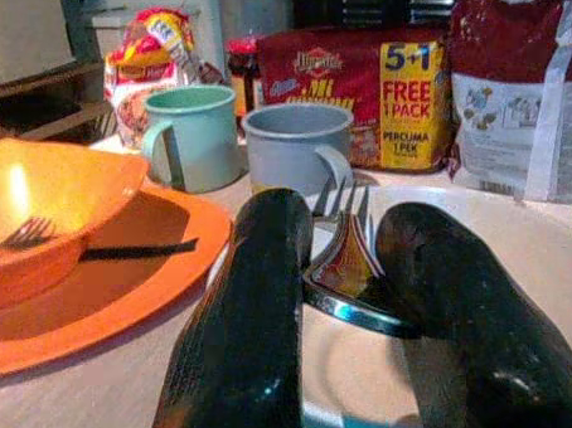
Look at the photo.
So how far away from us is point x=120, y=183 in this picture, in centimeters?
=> approximately 34.2 cm
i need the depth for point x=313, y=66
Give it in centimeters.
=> approximately 45.1 cm
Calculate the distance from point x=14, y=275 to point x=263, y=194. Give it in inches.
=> approximately 9.2 in
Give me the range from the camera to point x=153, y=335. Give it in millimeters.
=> approximately 286 mm
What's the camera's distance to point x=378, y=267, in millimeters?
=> approximately 99 mm
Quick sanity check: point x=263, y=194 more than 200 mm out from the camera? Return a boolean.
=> false
